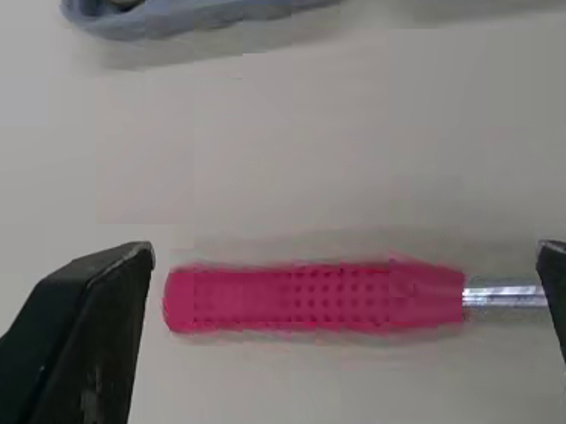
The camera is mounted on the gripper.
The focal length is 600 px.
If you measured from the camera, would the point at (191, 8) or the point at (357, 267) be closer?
the point at (357, 267)

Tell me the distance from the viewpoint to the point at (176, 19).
approx. 22.8 cm

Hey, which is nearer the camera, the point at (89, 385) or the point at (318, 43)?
the point at (89, 385)

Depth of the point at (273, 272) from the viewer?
approx. 20.0 cm

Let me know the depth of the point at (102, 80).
approx. 25.8 cm

